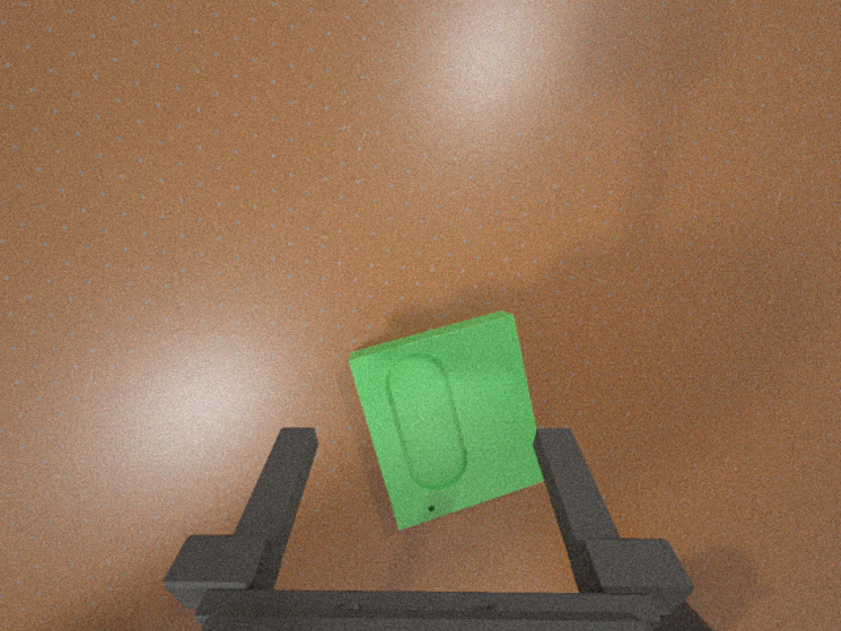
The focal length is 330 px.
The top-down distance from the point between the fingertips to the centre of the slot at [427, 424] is 0.03 m.
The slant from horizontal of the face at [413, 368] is 0°.
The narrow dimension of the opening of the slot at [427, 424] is 0.04 m.
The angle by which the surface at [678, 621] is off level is 90°.
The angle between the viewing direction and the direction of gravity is 12°.
